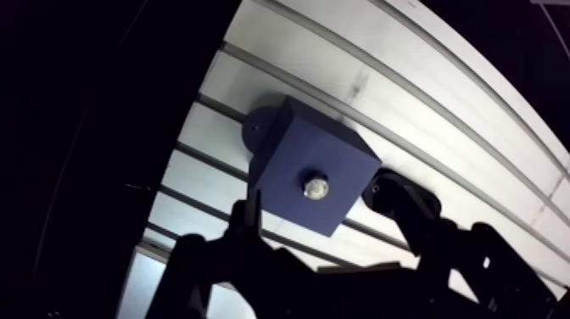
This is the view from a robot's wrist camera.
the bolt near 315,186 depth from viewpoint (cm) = 23
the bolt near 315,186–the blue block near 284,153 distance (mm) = 33
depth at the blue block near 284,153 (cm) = 22
